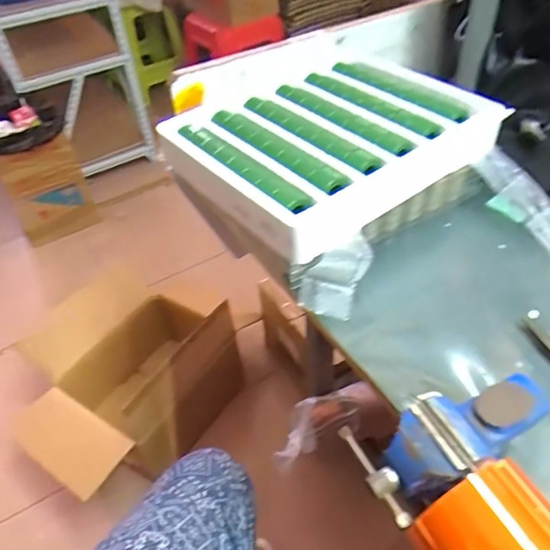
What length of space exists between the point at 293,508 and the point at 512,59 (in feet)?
2.948

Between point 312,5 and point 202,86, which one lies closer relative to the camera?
point 202,86

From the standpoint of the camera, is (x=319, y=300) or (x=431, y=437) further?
(x=319, y=300)

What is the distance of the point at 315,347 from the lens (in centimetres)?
87.4

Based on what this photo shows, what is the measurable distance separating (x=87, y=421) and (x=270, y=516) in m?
0.425

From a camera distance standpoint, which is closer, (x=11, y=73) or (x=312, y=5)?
(x=312, y=5)

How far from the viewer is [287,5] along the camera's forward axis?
5.631 ft

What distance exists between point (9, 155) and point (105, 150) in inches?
18.90

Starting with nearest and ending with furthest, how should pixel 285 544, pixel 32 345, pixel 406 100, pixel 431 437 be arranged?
1. pixel 431 437
2. pixel 406 100
3. pixel 285 544
4. pixel 32 345

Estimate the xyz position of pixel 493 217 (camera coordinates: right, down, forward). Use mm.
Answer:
(255, -67, 577)

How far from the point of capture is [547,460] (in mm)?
383

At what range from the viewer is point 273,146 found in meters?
0.532

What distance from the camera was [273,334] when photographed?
1193mm

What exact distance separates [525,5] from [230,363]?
88.8cm

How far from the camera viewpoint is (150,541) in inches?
20.42

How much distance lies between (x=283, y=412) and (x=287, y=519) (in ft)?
0.824

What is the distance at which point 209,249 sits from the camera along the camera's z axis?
1580mm

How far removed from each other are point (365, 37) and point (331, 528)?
905 mm

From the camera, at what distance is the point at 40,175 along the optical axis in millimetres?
1521

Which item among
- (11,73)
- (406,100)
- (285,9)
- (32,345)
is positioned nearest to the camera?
(406,100)

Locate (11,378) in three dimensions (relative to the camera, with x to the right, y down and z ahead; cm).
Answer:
(-72.4, 28.5, 136.5)

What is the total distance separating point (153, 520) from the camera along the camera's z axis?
54.2cm

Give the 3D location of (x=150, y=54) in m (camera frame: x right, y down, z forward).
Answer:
(-0.533, -0.946, 2.129)
